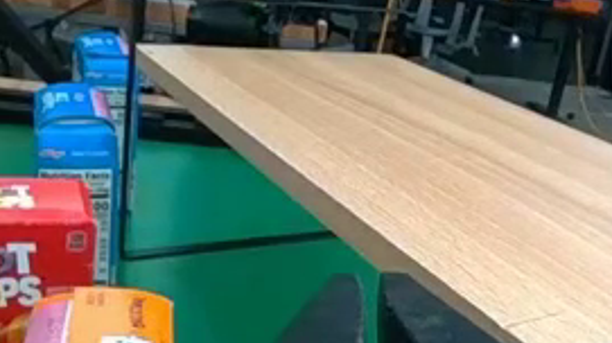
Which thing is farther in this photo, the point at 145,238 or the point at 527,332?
the point at 145,238

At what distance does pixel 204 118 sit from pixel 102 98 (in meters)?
0.09

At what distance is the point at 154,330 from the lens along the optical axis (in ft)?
0.66

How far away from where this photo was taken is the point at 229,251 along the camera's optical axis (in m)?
0.54

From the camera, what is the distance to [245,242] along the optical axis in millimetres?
555

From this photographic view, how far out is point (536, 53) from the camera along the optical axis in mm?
4198

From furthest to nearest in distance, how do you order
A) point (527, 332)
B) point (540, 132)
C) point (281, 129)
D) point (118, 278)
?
point (118, 278) → point (540, 132) → point (281, 129) → point (527, 332)

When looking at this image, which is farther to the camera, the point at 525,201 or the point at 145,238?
the point at 145,238

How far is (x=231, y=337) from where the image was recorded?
43.1cm

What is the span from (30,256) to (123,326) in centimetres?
8.5

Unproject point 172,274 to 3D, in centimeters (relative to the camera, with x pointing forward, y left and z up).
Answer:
(49.6, 9.0, -6.9)

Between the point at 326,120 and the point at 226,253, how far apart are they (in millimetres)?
217

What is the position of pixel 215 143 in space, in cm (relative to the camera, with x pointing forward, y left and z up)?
(77.1, 9.4, 2.9)

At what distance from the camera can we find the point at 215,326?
44.0 cm

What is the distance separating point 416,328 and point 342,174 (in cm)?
19.4

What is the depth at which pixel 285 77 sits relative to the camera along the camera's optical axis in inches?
16.74

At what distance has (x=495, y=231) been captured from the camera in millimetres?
243

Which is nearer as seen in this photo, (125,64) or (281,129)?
(281,129)

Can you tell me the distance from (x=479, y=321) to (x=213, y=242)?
37.7cm

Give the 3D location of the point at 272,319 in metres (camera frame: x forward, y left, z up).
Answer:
(0.458, 0.021, -0.092)

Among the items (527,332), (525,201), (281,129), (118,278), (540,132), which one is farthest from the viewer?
(118,278)

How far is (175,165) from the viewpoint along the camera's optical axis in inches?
27.41

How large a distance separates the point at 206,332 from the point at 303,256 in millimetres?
135
